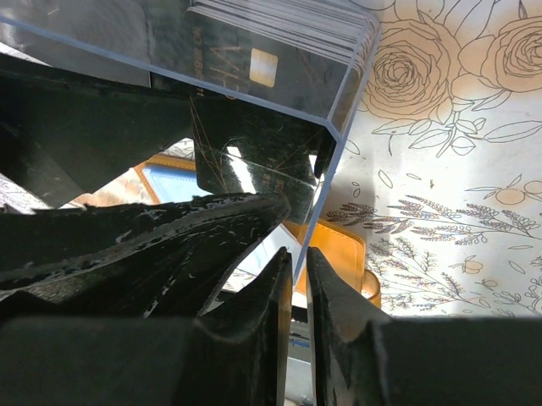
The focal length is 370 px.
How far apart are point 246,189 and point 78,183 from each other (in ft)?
0.227

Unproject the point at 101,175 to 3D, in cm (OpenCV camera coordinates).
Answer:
(-7.2, -1.2, 16.1)

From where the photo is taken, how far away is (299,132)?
12.7 centimetres

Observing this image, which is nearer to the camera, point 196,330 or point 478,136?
point 196,330

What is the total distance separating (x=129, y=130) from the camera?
15.4cm

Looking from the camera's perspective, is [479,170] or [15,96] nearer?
[15,96]

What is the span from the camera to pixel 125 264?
9.7 cm

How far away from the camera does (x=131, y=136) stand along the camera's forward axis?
15.7 centimetres

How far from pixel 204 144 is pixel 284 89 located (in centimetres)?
5.3

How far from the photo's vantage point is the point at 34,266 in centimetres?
7.0

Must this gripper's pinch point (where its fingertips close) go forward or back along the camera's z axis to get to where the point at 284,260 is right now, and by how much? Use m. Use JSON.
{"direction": "back", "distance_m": 0.023}

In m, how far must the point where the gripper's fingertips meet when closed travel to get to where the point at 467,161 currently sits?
0.082

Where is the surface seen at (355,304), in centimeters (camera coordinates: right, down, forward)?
(2.0, 2.4, 8.6)

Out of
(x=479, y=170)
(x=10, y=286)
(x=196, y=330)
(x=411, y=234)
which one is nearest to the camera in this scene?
(x=196, y=330)

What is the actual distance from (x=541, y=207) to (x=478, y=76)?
0.242ft

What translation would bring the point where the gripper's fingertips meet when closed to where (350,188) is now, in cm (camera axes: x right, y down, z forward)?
(3.0, -2.8, 4.1)

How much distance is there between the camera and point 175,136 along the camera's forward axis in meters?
0.169

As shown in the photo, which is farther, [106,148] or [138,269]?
[106,148]

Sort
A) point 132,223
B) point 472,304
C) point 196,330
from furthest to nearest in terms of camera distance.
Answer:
point 472,304, point 132,223, point 196,330

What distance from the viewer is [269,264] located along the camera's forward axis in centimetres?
12.2

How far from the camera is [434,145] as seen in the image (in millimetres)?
150

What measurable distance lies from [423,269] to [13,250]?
0.209 m

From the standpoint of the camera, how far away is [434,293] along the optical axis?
237mm

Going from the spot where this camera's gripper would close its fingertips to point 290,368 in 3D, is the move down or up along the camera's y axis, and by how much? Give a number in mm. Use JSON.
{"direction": "down", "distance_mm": 208}

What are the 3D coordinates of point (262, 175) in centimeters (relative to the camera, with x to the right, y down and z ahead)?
(-0.3, -1.1, 15.0)

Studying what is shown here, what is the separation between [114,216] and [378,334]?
0.234 feet

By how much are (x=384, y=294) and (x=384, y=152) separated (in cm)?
13.8
